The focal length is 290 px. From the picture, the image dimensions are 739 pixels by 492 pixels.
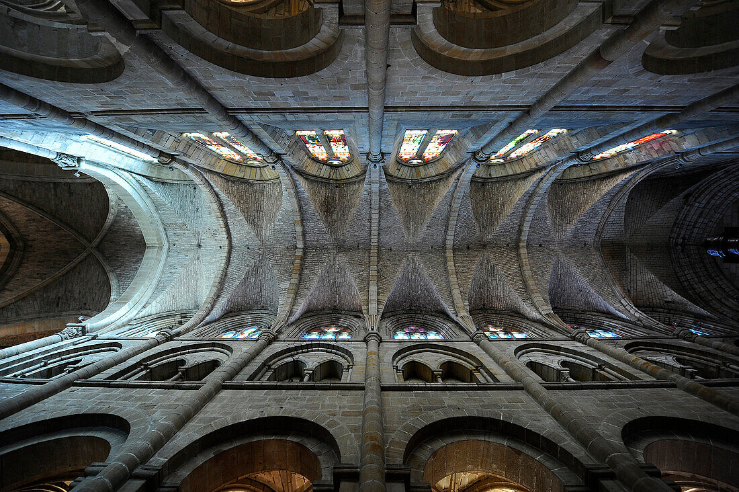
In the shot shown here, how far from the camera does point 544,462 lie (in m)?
4.87

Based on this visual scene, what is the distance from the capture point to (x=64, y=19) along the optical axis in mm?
5348

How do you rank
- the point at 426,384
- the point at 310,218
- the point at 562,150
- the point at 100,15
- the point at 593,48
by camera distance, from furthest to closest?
the point at 310,218 → the point at 562,150 → the point at 426,384 → the point at 593,48 → the point at 100,15

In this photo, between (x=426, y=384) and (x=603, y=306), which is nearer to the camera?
(x=426, y=384)

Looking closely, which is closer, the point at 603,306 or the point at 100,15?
the point at 100,15

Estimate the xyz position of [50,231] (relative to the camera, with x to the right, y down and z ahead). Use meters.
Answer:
(-14.58, -0.66, 13.27)

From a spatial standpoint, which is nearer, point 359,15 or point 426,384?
point 359,15

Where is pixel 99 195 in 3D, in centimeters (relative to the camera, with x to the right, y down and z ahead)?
(-1245, -230, 1336)

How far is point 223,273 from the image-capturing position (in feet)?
43.2

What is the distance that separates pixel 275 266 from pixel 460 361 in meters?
8.72

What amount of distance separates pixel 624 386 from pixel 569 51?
7.18m

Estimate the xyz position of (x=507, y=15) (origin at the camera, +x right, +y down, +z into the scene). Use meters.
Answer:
(2.65, -4.43, 5.57)

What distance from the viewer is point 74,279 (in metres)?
13.8

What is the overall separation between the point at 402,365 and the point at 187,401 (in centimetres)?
520

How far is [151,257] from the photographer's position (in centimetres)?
1330

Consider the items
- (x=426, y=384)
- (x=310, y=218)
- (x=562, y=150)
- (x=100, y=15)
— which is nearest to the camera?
(x=100, y=15)

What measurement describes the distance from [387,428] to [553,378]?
5.58 metres

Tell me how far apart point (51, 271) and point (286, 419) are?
15610 millimetres

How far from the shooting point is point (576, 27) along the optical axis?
510 cm

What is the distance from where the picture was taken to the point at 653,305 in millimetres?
12938

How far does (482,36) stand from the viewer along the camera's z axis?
18.3 feet

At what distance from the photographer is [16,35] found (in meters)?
5.09

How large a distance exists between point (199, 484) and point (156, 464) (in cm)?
81
